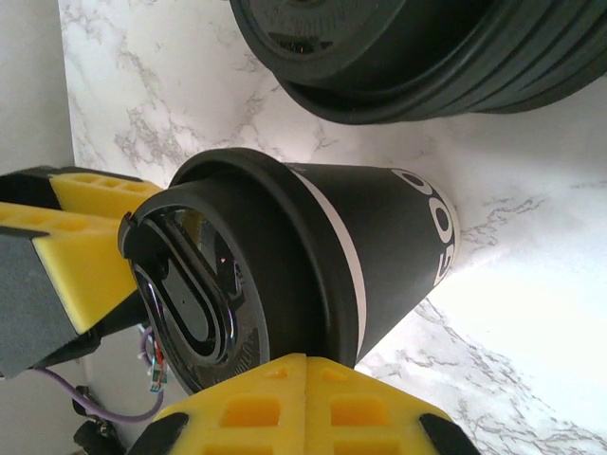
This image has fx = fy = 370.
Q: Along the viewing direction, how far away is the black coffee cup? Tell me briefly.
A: Somewhere near 3.5 in.
